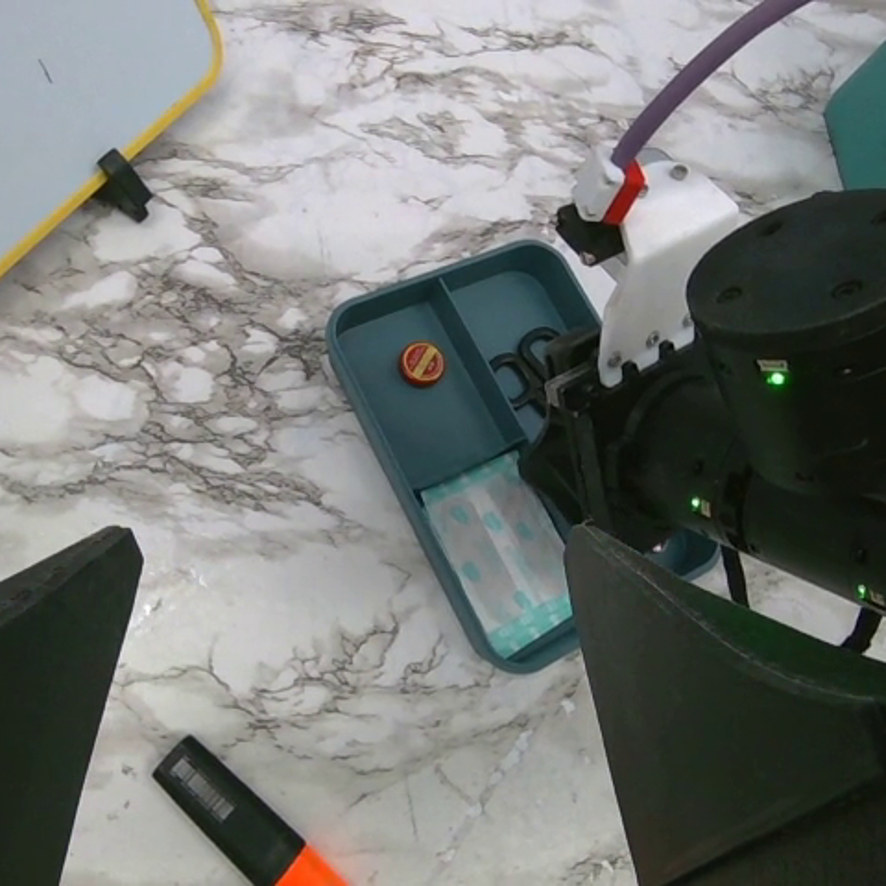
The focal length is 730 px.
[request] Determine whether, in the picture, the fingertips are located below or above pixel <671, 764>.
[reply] above
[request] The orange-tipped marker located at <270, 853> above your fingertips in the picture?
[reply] no
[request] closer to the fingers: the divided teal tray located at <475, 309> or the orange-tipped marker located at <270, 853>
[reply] the orange-tipped marker
